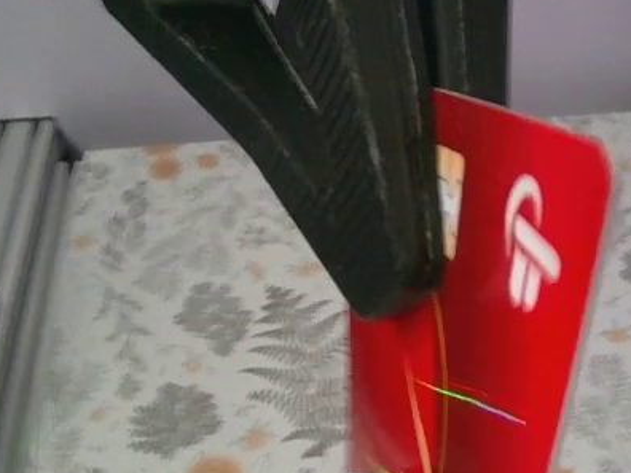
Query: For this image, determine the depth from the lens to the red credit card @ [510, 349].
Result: Approximately 2.3 inches
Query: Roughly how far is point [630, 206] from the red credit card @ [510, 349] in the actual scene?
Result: Approximately 24.4 inches
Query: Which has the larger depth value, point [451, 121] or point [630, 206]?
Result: Point [630, 206]
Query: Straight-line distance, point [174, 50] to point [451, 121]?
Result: Approximately 2.0 inches
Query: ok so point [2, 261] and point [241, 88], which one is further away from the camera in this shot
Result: Point [2, 261]
